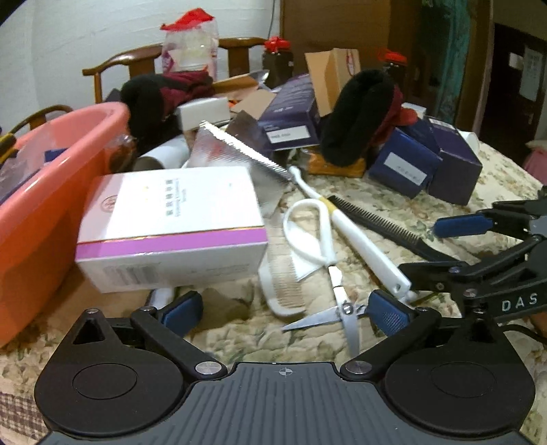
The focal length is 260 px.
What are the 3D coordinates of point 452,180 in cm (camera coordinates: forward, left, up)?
(24.1, -19.2, 5.6)

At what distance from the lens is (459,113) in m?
1.06

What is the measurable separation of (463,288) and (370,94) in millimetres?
185

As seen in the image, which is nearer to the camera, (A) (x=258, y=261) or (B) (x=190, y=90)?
(A) (x=258, y=261)

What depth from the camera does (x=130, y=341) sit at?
0.08 meters

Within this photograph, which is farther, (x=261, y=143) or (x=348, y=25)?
(x=348, y=25)

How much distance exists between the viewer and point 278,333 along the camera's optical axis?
0.470 ft

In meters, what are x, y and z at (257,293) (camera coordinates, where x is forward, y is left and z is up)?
(0.163, 0.016, -0.041)

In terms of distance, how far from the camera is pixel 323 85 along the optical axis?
24.2cm

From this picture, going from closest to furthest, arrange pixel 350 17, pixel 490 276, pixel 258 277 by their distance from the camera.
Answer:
pixel 490 276 < pixel 258 277 < pixel 350 17

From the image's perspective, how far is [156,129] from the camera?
24.5 centimetres

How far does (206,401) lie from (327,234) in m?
0.17

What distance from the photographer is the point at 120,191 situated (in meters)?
0.13

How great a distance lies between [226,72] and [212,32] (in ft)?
3.04

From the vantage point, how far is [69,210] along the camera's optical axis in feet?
0.39

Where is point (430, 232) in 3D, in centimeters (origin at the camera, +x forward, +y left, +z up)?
(21.8, -14.3, -0.3)

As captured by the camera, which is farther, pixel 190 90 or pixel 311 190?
pixel 190 90

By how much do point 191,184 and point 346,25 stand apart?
3.554 ft

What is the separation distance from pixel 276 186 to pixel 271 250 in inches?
1.97

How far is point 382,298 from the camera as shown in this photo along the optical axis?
118mm

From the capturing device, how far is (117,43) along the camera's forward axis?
82.5cm

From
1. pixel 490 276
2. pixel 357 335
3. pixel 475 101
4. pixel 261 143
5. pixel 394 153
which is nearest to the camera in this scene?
pixel 490 276

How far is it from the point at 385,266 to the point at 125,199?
17.1cm
